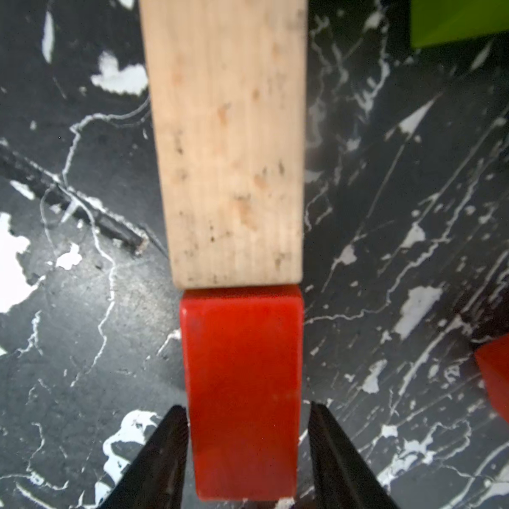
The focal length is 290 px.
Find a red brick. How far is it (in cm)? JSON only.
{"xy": [241, 374], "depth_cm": 7.3}
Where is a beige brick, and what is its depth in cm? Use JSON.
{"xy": [233, 145], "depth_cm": 6.1}
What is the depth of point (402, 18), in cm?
7.7
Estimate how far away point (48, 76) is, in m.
0.079
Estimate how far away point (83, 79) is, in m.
0.079
